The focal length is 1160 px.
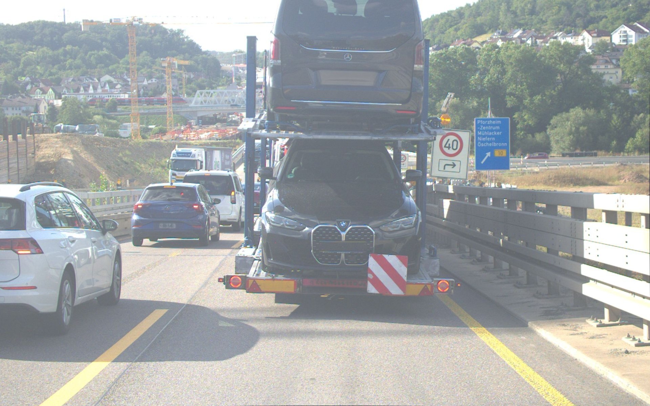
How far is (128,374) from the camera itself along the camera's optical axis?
358 inches

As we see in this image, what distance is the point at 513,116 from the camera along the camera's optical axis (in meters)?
66.1

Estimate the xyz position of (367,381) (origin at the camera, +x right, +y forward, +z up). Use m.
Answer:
(0.34, 8.87, -1.39)

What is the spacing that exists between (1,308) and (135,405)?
2.77 m

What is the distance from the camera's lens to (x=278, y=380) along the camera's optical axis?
903cm

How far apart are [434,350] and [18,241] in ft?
12.6

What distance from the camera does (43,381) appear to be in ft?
29.0

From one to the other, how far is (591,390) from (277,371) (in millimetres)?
2442

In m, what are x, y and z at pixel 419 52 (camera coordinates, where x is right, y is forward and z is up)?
(1.07, 12.94, 1.62)

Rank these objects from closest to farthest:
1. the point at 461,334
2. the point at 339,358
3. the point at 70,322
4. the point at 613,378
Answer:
the point at 613,378
the point at 339,358
the point at 70,322
the point at 461,334

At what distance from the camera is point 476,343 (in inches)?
432

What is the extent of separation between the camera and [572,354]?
10242 millimetres

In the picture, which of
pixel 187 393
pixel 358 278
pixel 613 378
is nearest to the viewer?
pixel 187 393

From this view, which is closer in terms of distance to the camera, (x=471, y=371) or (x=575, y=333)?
(x=471, y=371)

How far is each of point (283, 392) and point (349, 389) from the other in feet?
1.60

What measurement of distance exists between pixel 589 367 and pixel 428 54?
4715 millimetres

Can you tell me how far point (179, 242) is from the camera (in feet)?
89.8

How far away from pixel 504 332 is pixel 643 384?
3340mm

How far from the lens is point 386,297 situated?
12.4 metres

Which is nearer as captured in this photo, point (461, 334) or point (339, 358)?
point (339, 358)

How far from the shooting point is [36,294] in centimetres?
1030

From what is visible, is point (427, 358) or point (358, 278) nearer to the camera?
point (427, 358)

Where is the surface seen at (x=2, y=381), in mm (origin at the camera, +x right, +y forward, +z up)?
(-2396, 8679, -1359)
